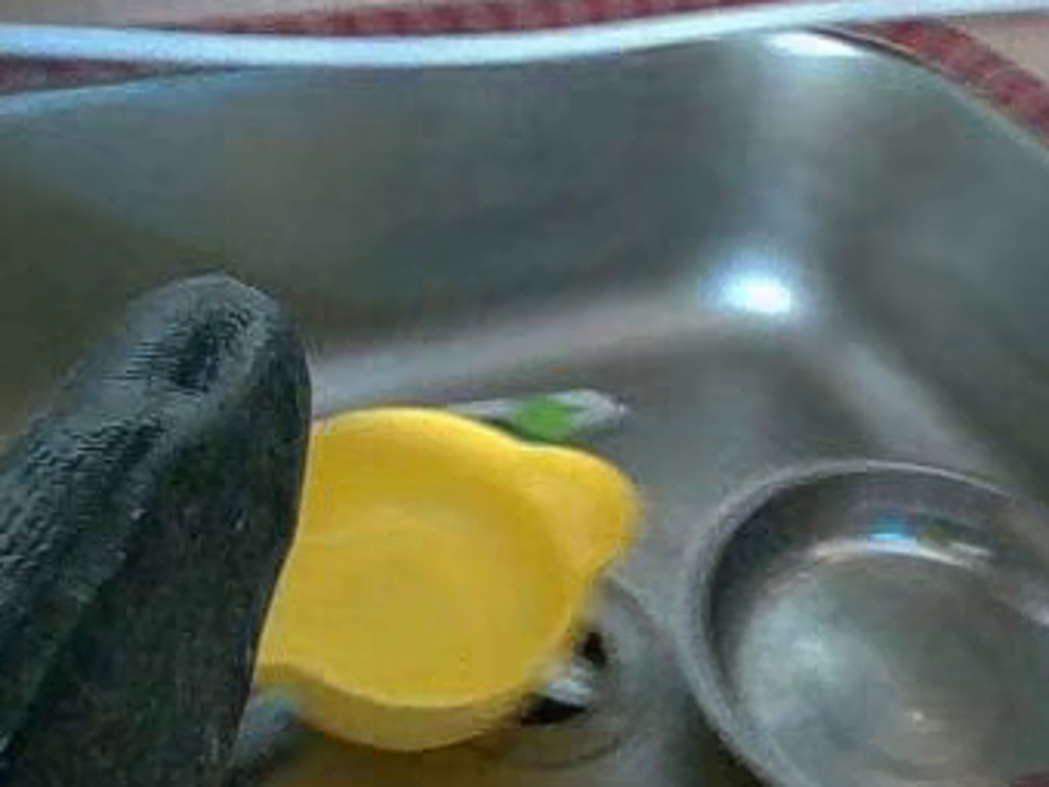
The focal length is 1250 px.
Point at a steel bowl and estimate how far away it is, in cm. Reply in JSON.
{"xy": [927, 634], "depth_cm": 43.4}
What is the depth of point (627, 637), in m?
0.424
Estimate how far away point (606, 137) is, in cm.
48.0
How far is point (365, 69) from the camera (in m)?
0.421
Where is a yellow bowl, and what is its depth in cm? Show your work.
Position in the image: (418, 572)
Endpoints: (407, 751), (490, 422)
Span in the image = √((490 - 407)² + (751 - 422)²) = 339 px
True span ≈ 10.5 cm
Distance from the camera = focal length · true span / span in the image = 1250 · 10.5 / 339 = 38.7 cm
